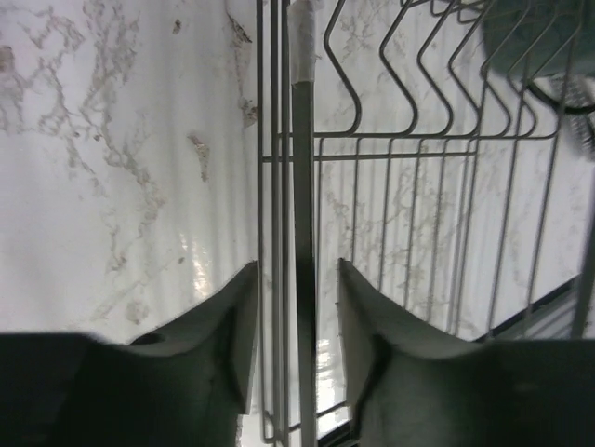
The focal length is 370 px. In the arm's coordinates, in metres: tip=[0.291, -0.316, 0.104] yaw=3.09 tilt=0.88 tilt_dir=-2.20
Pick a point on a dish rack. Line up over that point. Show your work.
Dish rack: at (387, 155)
Where the gripper would land: (219, 233)
Gap right in the image ≈ 0.137 m
Gap up in the image ≈ 0.046 m
Image right, in the arm's axes = (cos(yaw), sin(yaw)) = (cos(3.09), sin(3.09)) = (-0.999, 0.052)
Image up, in the arm's axes = (-sin(yaw), cos(yaw)) = (-0.052, -0.999)
Move = gap right × image right + gap up × image up = 0.137 × (-0.999, 0.052) + 0.046 × (-0.052, -0.999) = (-0.139, -0.039) m
New position = tip + move = (0.291, -0.316) + (-0.139, -0.039) = (0.152, -0.355) m
Distance to move = √((-0.139)² + (-0.039)²) = 0.144 m
Already lined up (within 0.02 m)? 0.144 ≥ 0.02, so no
